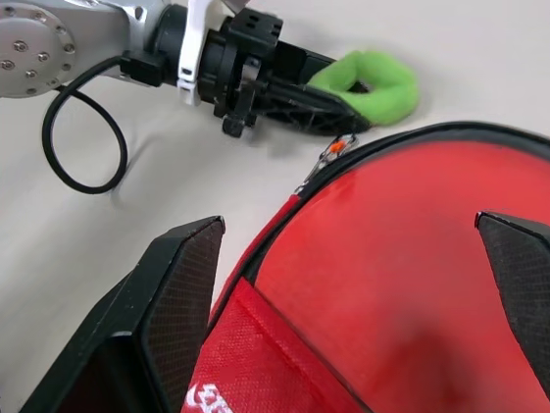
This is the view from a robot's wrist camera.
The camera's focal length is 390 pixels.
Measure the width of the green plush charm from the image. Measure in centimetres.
6.3
